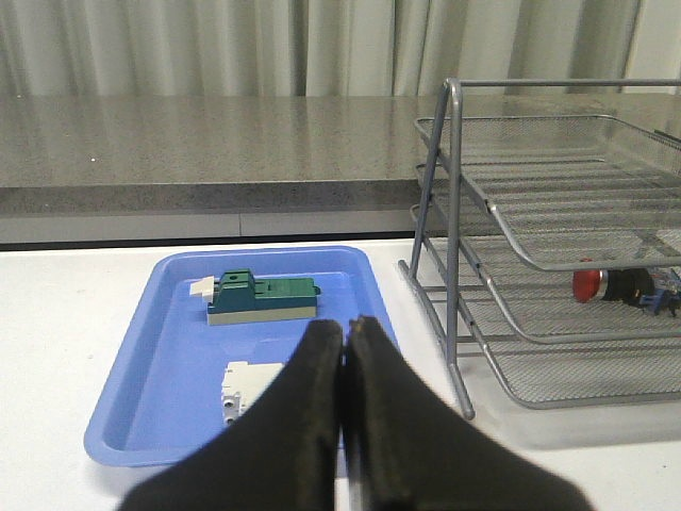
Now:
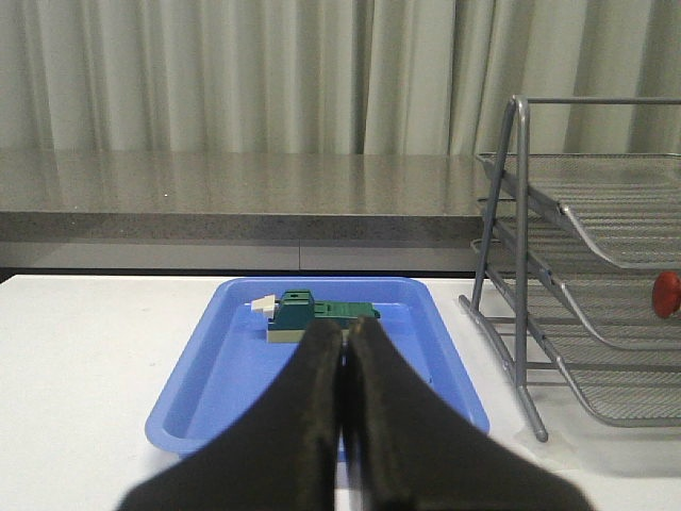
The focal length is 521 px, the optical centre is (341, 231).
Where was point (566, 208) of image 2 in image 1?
[494, 206]
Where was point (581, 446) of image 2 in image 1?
[503, 420]
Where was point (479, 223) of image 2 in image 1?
[418, 184]
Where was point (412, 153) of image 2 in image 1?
[355, 95]
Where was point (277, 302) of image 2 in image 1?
[216, 284]
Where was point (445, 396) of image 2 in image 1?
hidden
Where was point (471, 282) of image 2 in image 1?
[411, 245]
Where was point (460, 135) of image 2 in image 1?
[404, 75]
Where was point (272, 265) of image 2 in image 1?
[212, 233]
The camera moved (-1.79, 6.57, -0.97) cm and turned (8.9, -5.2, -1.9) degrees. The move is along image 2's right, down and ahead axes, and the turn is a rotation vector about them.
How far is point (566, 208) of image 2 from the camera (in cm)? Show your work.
Match in image 1: (494, 206)
Lens distortion: small
Without the rotation = (494, 206) rotated by (-8.9, 5.2, 1.9) degrees = (547, 294)
Shift in y = 294 - 208 = 86 px
Pixels from centre = 294 - 231 = 63 px
Depth = (focal length · move down - pixels from centre · move ahead) / shift = (521 · 6.57 - 63 · (-0.97)) / 86 = (3422.97 - (-61.11)) / 86 = 3484.08 / 86 = 40.5 cm
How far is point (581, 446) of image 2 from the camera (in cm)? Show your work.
Match in image 1: (503, 420)
Lens distortion: small
Without the rotation = (503, 420) rotated by (-8.9, 5.2, 1.9) degrees = (563, 533)
Shift in y = 533 - 446 = 87 px
Pixels from centre = 533 - 231 = 302 px
Depth = (focal length · move down - pixels from centre · move ahead) / shift = (521 · 6.57 - 302 · (-0.97)) / 87 = (3422.97 - (-292.94)) / 87 = 3715.91 / 87 = 42.7 cm
